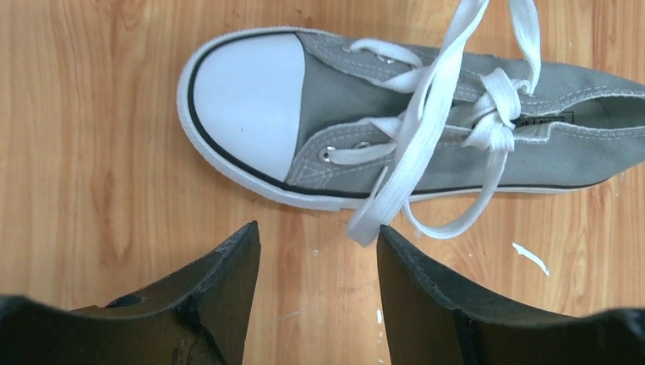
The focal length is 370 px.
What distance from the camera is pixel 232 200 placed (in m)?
0.20

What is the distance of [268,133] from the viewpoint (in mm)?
166

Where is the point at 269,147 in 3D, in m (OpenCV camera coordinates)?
(-0.024, -0.016, 0.168)

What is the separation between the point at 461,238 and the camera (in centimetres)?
22.6

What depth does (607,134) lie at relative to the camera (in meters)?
0.18

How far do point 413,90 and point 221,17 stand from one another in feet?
0.40

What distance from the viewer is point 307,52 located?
16.7 centimetres

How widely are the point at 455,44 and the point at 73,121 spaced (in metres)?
0.19

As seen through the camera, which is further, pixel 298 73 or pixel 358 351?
pixel 358 351

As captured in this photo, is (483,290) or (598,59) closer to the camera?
(483,290)

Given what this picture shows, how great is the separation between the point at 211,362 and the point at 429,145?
0.11 meters

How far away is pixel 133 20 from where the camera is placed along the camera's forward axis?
0.20 m

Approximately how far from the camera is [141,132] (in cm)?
19.8

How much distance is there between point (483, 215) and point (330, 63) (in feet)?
0.46

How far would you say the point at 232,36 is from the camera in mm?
170

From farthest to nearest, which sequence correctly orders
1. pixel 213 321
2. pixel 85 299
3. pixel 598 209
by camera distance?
pixel 598 209, pixel 85 299, pixel 213 321

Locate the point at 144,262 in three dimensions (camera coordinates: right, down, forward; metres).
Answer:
(-0.097, 0.043, 0.196)

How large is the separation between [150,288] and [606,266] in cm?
28.1

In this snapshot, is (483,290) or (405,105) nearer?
(483,290)

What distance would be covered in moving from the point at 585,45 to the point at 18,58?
340mm

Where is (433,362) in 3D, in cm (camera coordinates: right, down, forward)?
(2.4, 3.8, 7.7)

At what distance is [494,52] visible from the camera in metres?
0.23

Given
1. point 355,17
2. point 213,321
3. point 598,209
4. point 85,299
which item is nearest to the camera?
point 213,321
